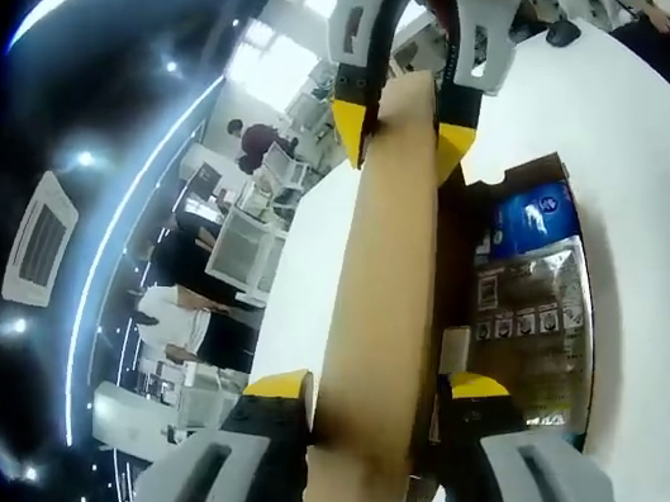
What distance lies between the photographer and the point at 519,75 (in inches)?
13.28

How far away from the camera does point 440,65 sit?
1831 mm

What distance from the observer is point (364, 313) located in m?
0.099

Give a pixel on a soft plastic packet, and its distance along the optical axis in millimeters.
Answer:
(532, 311), 170 millimeters

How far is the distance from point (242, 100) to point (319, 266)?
17.666 feet

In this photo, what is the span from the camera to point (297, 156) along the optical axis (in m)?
3.810

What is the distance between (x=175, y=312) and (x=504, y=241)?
1852 mm

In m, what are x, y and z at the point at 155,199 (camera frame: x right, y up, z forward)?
(-3.442, 0.956, 4.127)

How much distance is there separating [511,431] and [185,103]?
222.18 inches

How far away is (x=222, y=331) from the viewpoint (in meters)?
1.730

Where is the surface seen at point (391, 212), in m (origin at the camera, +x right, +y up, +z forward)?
(0.025, 0.017, 0.113)

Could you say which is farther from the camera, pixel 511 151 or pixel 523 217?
pixel 511 151

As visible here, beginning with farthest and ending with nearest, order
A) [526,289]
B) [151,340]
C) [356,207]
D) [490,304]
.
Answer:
[151,340] → [490,304] → [526,289] → [356,207]

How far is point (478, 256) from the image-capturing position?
249mm

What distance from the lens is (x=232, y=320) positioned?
182.4 cm

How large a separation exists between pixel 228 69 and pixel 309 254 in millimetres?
5420

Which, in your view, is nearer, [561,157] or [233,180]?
[561,157]

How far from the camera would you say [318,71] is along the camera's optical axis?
12.396 feet
